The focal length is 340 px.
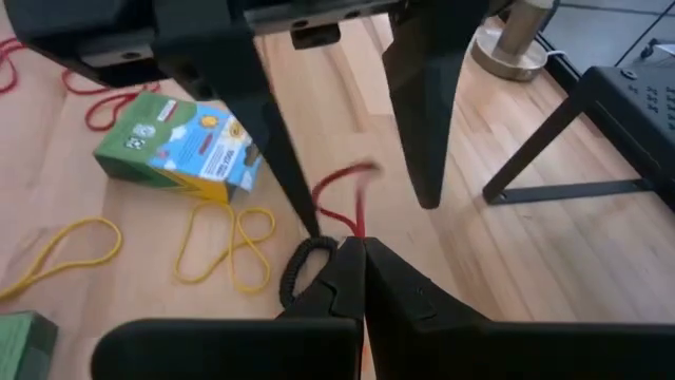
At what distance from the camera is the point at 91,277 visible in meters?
0.22

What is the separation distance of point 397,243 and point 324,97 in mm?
176

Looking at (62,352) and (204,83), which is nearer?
(204,83)

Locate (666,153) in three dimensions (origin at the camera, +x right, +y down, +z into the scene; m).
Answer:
(0.170, -0.020, 0.174)

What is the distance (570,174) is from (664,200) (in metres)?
0.10

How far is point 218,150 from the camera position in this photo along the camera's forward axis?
0.26m

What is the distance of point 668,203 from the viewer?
35.3 centimetres

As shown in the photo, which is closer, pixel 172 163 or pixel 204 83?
pixel 204 83

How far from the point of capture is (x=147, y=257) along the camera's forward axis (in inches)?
9.06

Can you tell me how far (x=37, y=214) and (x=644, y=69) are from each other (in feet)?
1.37

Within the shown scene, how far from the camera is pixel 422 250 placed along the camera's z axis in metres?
0.27

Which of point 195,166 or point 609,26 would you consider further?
point 609,26

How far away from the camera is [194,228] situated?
0.25 m

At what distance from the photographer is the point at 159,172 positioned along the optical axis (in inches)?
9.66

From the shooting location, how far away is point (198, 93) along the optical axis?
12.9 cm

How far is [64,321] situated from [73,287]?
0.02 m

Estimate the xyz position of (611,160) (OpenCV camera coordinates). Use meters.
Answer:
(0.314, -0.035, 0.383)

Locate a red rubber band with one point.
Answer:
[340,206]
